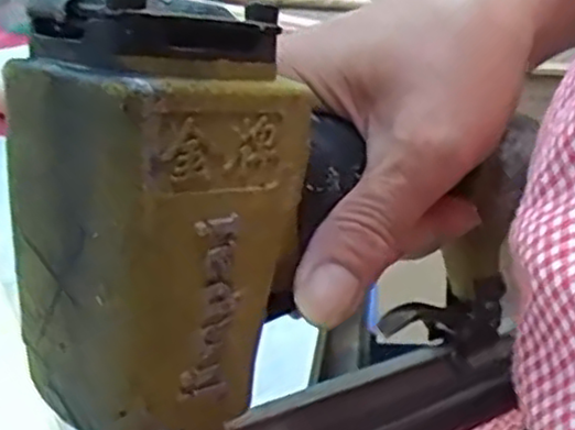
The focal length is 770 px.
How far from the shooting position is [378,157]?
218 millimetres

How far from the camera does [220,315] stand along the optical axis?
184 millimetres

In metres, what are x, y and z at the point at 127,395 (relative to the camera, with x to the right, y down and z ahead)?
(-0.035, 0.040, 0.176)

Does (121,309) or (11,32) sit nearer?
(121,309)

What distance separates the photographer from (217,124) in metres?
0.171

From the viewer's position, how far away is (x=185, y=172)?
0.168 m

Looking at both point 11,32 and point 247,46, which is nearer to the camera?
point 247,46

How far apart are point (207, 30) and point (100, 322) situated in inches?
2.67

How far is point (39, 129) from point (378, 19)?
0.103m

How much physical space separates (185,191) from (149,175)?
1.0cm

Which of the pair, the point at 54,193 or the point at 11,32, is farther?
the point at 11,32

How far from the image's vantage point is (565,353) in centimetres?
16.1

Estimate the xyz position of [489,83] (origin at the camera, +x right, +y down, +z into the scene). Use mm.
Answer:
(59, -38, 220)

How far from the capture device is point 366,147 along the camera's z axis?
0.223 meters

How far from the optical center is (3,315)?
35.8 cm

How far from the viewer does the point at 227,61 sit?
0.174 m

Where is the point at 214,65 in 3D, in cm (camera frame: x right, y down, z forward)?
(-1.6, -3.3, 17.2)

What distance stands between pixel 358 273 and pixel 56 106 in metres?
0.091

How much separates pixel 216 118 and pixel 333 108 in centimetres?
6.5

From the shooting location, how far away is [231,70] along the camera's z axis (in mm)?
175

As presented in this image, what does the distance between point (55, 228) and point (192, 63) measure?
0.158 feet
